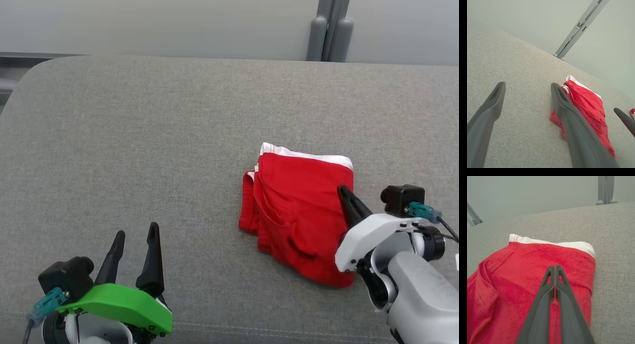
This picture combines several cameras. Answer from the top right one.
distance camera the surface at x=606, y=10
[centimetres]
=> 72.3 centimetres.
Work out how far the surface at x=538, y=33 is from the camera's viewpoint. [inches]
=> 30.8 inches.
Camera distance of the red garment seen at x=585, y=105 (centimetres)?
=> 31.5 centimetres.
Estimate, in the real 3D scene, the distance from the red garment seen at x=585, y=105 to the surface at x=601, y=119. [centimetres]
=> 5.2 centimetres.
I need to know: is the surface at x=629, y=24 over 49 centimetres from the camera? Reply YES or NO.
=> YES.
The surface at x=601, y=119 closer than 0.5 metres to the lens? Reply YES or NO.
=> YES.
